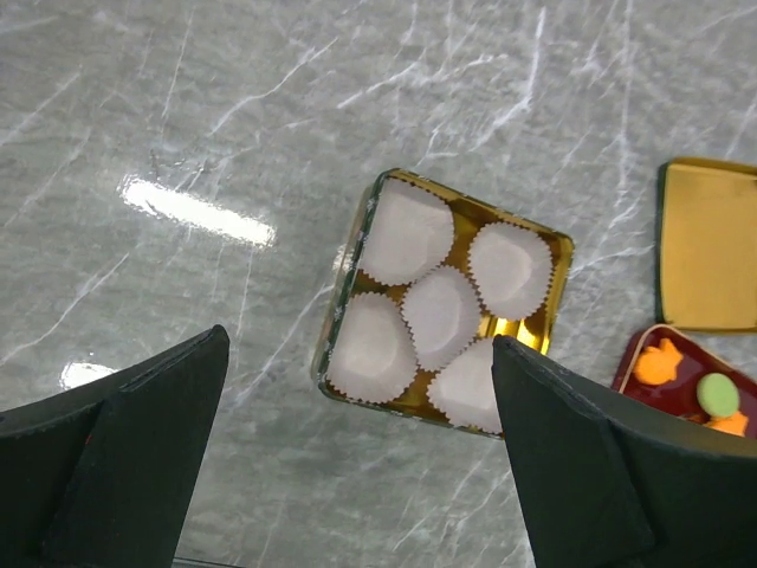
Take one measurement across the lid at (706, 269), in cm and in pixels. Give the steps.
Physical size ≈ 17.9 cm
Opposite edges: (706, 159), (706, 331)
Apparent size = 331 − 159 = 172 px
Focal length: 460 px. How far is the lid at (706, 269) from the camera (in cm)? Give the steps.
Distance = focal length × physical size / apparent size = 460 × 17.9 / 172 = 47.9 cm
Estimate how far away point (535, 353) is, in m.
0.124
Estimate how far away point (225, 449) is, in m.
0.345
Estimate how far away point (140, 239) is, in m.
0.330
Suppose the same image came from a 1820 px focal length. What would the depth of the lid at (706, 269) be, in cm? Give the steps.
Distance = focal length × physical size / apparent size = 1820 × 17.9 / 172 = 189.4 cm
